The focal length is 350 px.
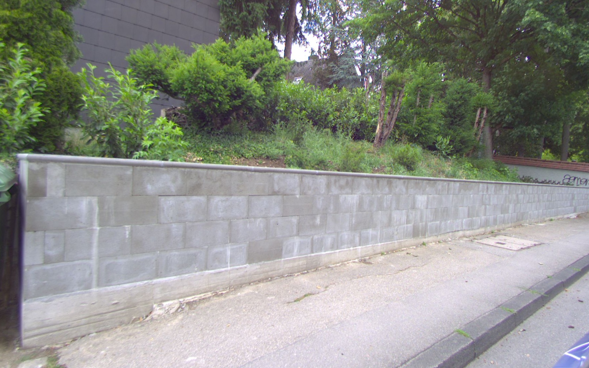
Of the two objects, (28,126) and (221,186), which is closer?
(221,186)

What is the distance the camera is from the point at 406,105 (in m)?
11.7

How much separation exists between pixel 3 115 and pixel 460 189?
24.3ft

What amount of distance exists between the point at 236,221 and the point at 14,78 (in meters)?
2.79

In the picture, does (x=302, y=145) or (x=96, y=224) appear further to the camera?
(x=302, y=145)

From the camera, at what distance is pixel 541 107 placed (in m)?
16.1

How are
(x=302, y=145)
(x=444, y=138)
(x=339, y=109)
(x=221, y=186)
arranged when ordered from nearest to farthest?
(x=221, y=186) → (x=302, y=145) → (x=339, y=109) → (x=444, y=138)

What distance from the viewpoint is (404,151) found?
8596 millimetres

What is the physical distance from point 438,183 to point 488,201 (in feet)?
8.28

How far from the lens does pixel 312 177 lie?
14.7ft

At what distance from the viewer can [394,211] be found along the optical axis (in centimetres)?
575

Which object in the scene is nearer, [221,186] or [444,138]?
[221,186]

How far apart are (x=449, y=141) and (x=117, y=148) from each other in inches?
426

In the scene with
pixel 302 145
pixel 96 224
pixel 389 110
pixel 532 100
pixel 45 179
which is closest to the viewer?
pixel 45 179

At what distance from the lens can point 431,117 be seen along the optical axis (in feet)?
36.5

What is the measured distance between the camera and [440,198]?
6.68 metres

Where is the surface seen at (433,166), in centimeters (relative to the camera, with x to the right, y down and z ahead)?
(398, -47, 993)

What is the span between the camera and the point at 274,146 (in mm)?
6599

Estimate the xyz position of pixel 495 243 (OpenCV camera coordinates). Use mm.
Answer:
(3977, 1143, 6912)

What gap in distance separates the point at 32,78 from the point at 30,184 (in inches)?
88.8

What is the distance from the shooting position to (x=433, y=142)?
1125 centimetres

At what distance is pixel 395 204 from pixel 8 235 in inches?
194

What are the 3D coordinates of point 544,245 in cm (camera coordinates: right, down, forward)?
(499, 119, 693)
